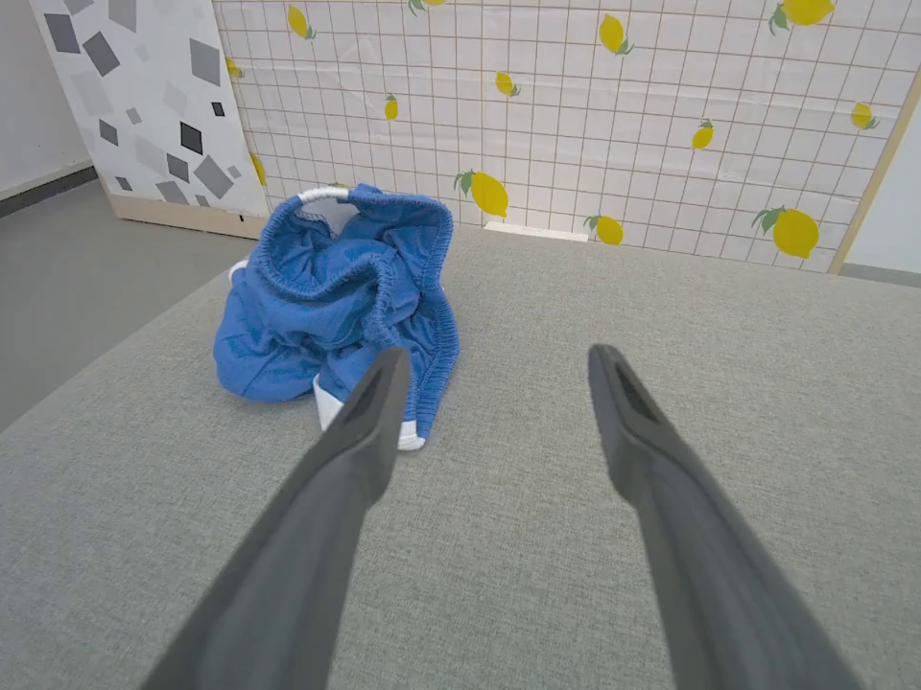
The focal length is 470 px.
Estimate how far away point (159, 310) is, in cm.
98.5
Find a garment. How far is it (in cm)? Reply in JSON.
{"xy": [338, 296], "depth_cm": 25.3}
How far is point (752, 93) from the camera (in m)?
0.74
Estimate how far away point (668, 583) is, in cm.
6.5
